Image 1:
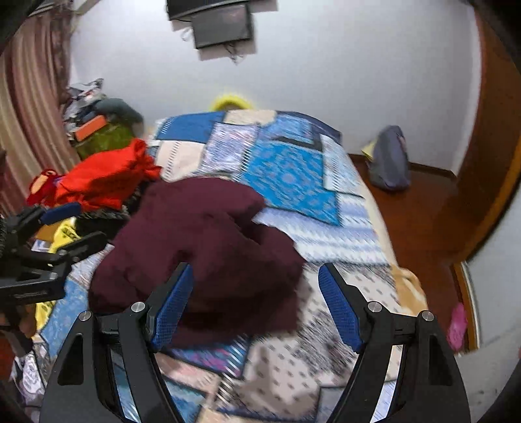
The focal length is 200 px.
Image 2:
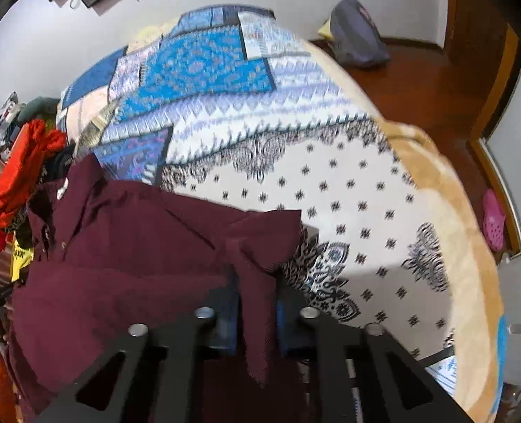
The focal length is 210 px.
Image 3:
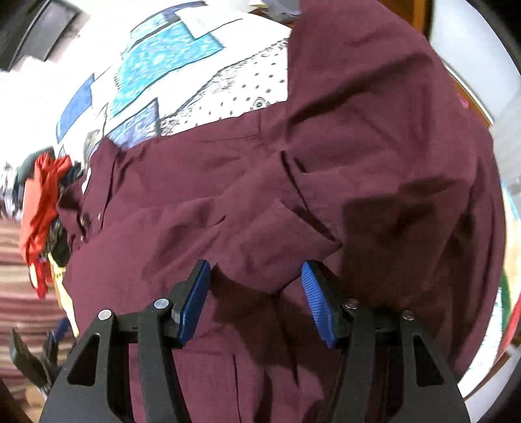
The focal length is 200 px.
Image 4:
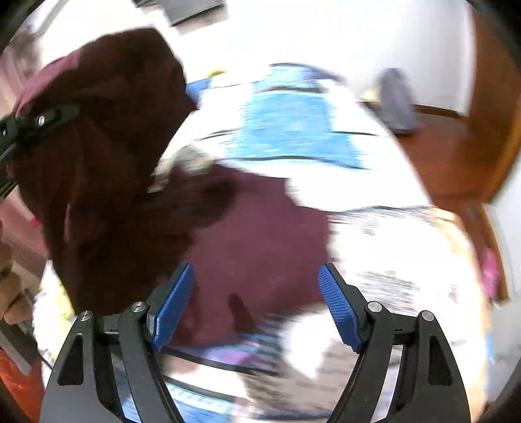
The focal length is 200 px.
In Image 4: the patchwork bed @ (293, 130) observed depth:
16.5 inches
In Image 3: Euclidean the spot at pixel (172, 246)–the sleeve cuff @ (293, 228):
3.6 inches
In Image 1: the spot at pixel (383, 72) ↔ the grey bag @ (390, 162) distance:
26.3 inches
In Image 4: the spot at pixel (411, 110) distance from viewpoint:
34.8 inches
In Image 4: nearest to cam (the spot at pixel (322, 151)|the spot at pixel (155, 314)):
The spot at pixel (155, 314)
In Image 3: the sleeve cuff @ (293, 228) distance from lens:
4.3 inches
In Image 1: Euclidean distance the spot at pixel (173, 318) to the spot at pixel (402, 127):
69.5 inches
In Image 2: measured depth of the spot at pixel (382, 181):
5.5 inches
